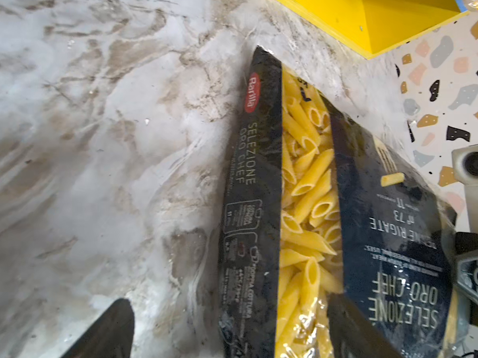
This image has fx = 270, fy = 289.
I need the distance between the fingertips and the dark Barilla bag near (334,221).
10.5 centimeters
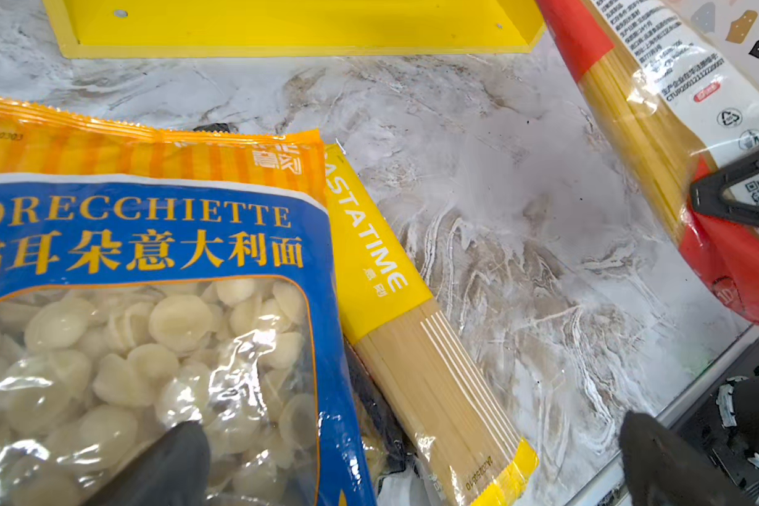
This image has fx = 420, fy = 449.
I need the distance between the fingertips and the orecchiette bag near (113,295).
13.4 centimeters
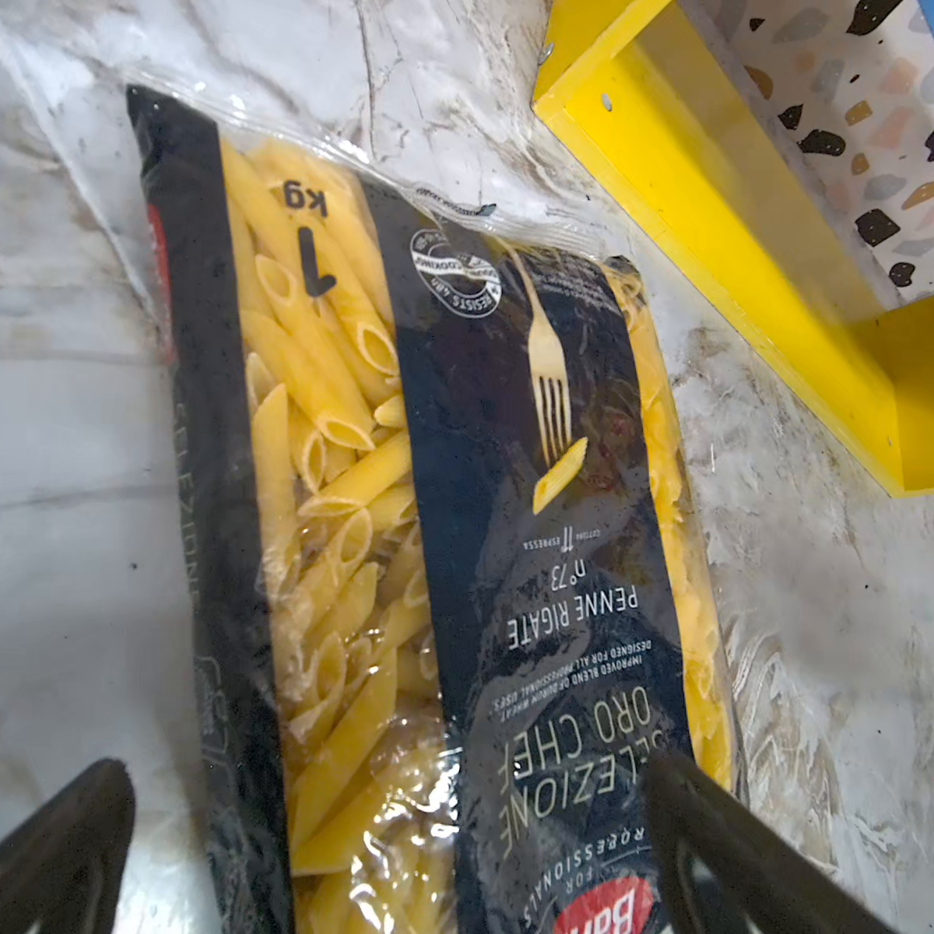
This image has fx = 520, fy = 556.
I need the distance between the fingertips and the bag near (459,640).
4.5 centimeters
